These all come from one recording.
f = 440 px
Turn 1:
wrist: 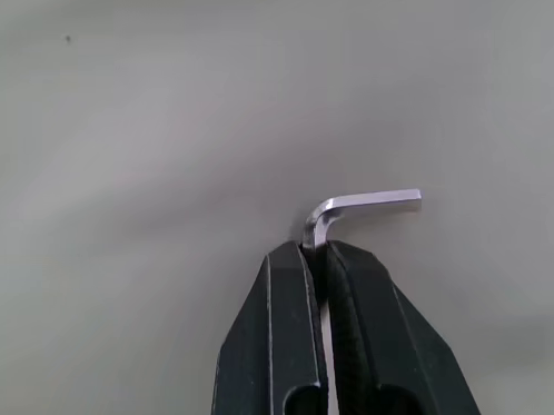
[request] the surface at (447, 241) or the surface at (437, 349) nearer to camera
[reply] surface at (437, 349)
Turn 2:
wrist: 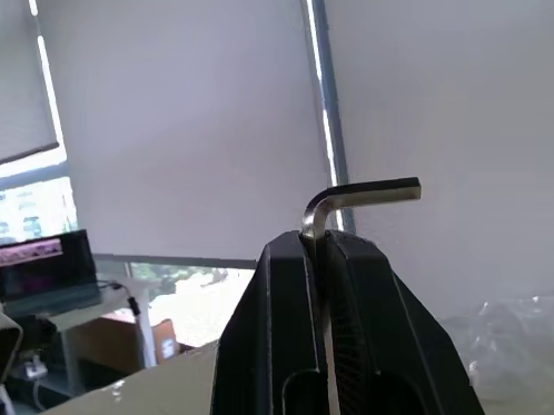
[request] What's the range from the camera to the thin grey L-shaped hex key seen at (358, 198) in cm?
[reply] 10.0
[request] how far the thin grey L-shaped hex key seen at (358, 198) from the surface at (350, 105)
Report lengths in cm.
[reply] 78.1
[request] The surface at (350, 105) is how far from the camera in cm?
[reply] 84.8
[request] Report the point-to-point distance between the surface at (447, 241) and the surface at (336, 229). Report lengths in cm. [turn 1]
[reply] 2.6
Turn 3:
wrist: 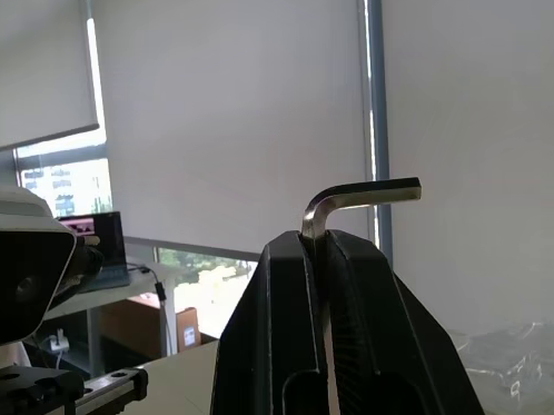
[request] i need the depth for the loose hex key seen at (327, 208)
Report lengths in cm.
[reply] 9.4
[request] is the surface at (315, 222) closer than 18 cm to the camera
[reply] yes
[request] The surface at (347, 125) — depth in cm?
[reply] 91.4
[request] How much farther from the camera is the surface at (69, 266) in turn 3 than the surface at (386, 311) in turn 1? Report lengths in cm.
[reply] 7.9
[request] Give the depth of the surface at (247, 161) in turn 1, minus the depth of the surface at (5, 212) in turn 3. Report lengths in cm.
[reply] -2.1
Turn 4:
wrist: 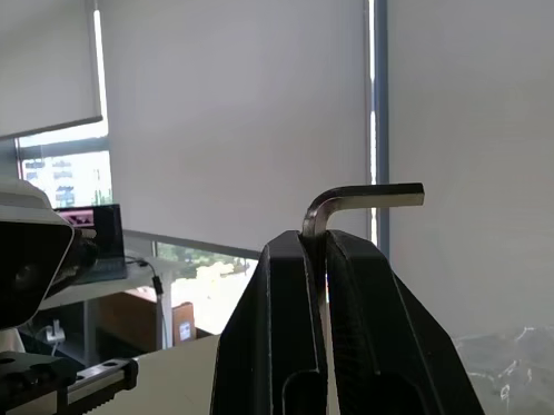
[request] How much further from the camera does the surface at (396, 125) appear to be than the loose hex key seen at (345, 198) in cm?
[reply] 74.8
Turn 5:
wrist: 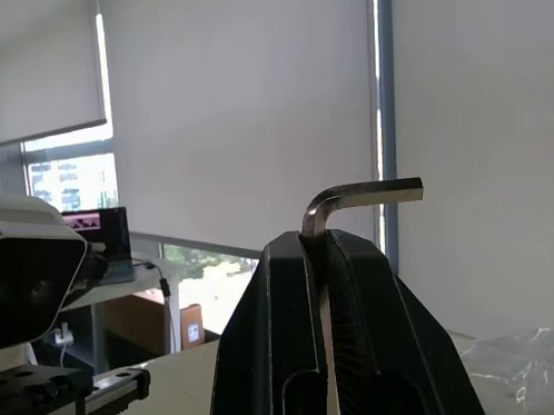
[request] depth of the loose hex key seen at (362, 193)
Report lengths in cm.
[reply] 9.4
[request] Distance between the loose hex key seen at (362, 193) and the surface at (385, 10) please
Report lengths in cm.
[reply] 86.0
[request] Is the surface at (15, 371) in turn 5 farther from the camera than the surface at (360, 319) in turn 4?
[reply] yes
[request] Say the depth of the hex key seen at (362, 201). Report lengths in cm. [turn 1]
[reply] 10.2
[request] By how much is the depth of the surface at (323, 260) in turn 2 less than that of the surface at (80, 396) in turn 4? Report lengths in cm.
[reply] 5.5
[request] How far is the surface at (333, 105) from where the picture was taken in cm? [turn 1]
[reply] 10.5
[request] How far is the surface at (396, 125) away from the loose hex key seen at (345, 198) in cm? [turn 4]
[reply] 79.1
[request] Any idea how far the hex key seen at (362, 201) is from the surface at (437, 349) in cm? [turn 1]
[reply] 4.3
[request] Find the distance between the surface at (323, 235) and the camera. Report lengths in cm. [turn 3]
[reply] 9.3
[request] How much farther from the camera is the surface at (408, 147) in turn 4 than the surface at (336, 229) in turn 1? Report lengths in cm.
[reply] 73.4
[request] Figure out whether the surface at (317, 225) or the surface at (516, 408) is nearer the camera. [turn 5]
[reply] surface at (317, 225)
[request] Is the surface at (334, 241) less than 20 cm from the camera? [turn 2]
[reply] yes
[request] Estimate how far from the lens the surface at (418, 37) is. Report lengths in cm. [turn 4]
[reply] 80.5
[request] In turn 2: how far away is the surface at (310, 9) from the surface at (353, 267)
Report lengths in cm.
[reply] 88.9
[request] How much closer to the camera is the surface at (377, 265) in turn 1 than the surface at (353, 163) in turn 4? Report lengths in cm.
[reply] 85.2
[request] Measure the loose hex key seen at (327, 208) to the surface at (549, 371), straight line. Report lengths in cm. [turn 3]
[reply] 48.6
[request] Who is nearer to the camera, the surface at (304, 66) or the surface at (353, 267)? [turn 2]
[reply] surface at (353, 267)
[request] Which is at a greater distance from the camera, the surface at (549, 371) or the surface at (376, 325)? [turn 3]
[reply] surface at (549, 371)
